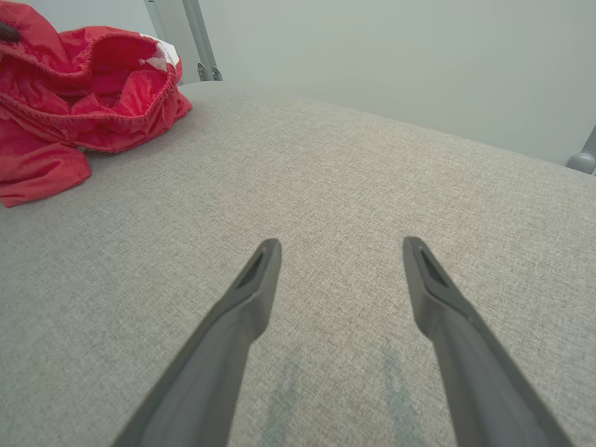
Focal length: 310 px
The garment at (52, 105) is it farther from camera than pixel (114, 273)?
yes

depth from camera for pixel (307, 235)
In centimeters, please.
I'd estimate 21.5 centimeters.

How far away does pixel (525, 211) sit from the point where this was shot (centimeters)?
Pixel (525, 211) sits about 20.9 centimeters away.

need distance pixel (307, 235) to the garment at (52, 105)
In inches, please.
10.9 inches or so.

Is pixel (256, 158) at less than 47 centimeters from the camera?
yes

